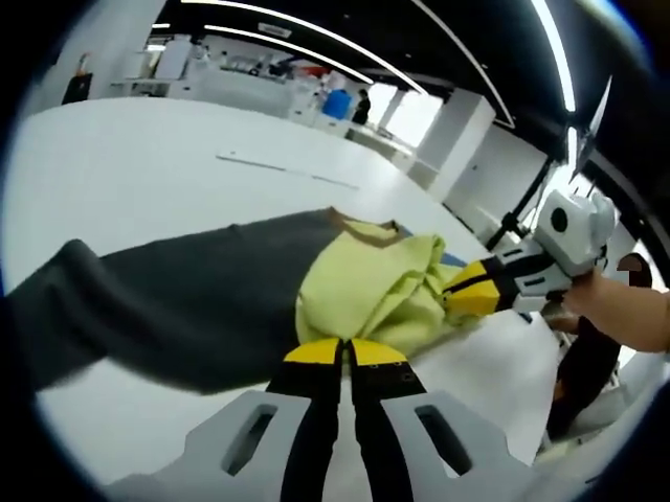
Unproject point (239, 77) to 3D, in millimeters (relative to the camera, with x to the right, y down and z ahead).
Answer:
(-448, -728, 665)

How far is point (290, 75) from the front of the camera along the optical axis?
4445 mm

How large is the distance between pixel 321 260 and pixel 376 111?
6.502m

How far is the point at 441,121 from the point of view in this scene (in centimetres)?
355.2

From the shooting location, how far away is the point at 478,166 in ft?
12.944

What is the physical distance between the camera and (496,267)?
178 mm

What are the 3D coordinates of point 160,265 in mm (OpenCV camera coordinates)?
(-139, 13, 127)

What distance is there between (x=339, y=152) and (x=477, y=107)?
157.81 inches

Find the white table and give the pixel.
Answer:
[157,146]

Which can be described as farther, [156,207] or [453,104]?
[453,104]

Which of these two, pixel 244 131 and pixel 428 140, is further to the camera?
pixel 428 140

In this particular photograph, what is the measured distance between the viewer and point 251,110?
0.773 metres

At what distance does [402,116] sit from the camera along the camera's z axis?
4.868 m

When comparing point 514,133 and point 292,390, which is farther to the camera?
point 514,133

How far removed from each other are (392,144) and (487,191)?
258.6 cm

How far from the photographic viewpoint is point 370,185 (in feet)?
1.678

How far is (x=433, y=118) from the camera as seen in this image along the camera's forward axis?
4.116m
